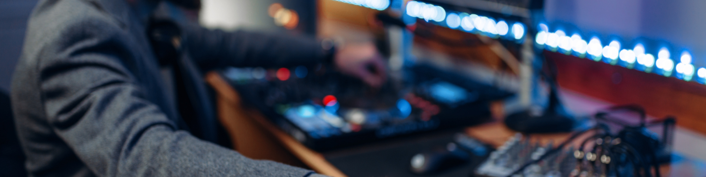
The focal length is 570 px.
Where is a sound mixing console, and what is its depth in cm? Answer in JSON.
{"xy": [360, 104], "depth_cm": 136.1}
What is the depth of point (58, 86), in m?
0.93
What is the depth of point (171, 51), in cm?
123.6
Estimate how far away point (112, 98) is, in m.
0.92
